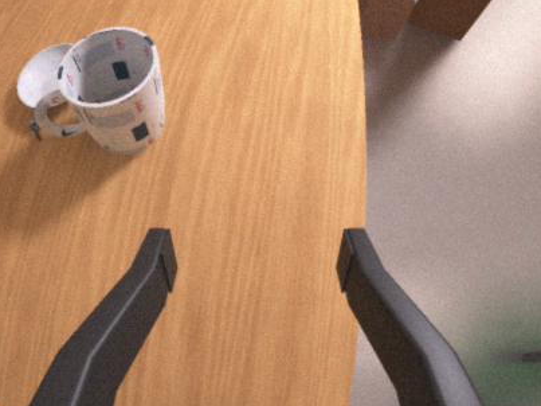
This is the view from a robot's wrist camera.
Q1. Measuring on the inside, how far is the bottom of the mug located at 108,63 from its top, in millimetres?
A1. 82 millimeters

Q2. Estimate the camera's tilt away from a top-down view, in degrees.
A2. 20 degrees

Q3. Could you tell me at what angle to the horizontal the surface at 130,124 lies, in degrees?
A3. 88 degrees

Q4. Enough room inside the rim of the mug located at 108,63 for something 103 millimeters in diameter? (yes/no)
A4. no

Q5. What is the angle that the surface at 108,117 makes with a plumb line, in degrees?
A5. 1 degree

